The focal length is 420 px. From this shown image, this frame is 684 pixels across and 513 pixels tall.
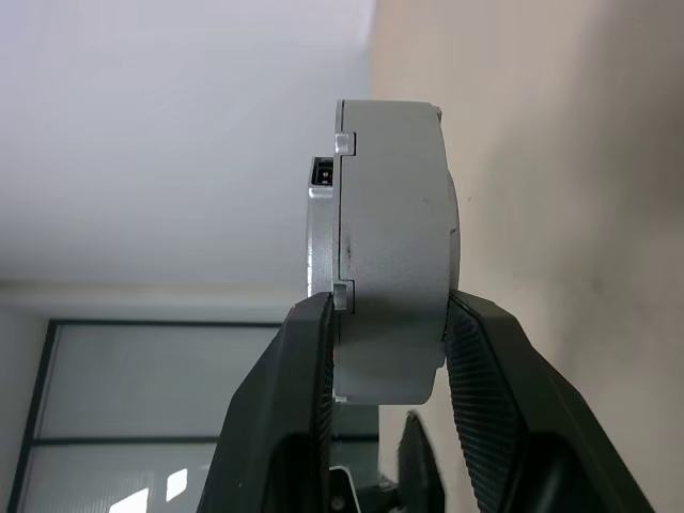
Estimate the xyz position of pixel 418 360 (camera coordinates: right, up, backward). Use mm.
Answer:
(19, -23, -99)

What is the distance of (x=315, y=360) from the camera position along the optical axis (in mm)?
69

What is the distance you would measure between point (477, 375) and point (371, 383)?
0.034 metres

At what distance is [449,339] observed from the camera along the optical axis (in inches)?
3.60

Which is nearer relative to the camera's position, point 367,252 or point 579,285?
point 367,252

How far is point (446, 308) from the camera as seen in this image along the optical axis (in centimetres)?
9.2

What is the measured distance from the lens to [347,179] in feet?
0.322

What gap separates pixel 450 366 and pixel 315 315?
33mm

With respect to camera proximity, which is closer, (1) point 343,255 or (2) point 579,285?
(1) point 343,255

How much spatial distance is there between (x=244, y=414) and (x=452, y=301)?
0.159 feet

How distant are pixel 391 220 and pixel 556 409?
0.049m

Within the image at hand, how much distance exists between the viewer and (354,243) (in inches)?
3.64

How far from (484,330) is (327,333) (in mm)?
28

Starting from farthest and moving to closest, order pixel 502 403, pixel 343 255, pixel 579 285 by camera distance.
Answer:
pixel 579 285, pixel 343 255, pixel 502 403

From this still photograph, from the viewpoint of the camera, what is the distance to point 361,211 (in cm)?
9.5

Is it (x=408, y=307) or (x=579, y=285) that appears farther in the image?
(x=579, y=285)

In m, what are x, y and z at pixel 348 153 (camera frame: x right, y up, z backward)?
(0.003, 0.026, -0.102)

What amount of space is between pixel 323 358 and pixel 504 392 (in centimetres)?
2.9

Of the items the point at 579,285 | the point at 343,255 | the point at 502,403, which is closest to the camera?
the point at 502,403

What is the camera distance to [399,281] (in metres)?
0.092

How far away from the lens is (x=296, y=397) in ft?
0.206

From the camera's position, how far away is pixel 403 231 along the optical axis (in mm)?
94

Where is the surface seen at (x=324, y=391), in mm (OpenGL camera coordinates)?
(-2, -20, -65)
